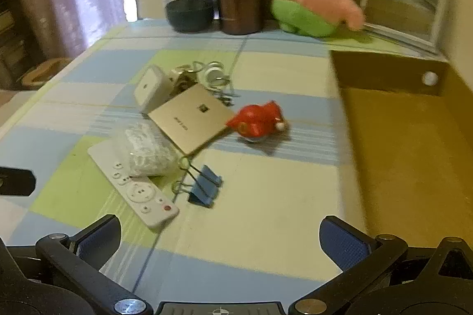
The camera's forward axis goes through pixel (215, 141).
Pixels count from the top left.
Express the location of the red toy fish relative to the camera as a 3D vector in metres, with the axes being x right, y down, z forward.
(0.043, -0.026, 0.354)

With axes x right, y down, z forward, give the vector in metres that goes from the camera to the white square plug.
(-0.100, -0.079, 0.432)

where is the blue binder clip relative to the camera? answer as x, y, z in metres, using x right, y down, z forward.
(-0.015, 0.044, 0.323)

